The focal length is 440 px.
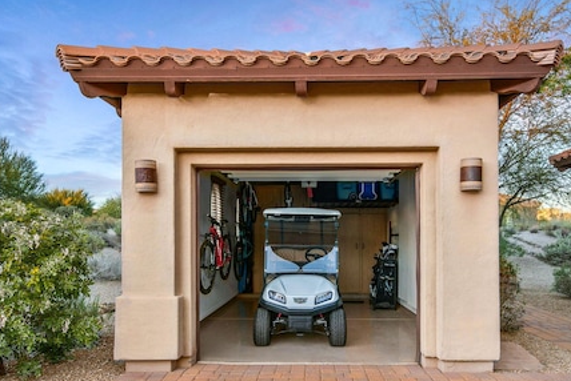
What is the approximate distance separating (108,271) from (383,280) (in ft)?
22.7

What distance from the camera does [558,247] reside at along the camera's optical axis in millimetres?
14805

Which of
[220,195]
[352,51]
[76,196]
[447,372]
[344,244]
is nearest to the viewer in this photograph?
[447,372]

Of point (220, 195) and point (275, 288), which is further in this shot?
point (220, 195)

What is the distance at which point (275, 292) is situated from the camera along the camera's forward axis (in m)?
5.36

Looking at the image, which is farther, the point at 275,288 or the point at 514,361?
the point at 275,288

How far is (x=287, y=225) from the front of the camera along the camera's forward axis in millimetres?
6690

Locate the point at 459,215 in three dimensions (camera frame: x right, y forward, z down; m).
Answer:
(1.66, 4.15, 0.24)

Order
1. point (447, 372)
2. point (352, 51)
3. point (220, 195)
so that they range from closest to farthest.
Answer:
point (447, 372)
point (352, 51)
point (220, 195)

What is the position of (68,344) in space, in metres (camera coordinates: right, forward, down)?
(-2.10, 4.30, 1.50)

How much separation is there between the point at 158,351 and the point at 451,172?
3.28m

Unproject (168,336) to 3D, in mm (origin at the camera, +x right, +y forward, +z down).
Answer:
(-1108, 4191, 1398)

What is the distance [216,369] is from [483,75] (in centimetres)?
370

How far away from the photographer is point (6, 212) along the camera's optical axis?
13.7 ft

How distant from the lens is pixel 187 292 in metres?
4.40

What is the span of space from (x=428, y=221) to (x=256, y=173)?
2769mm

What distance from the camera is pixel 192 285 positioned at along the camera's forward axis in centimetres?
443

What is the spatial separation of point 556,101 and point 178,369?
1049cm

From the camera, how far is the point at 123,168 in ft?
14.4

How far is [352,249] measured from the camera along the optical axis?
9881 mm

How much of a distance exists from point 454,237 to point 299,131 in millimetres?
1798

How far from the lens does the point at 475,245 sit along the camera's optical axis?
13.5 feet

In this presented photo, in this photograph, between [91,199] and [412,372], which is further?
[91,199]
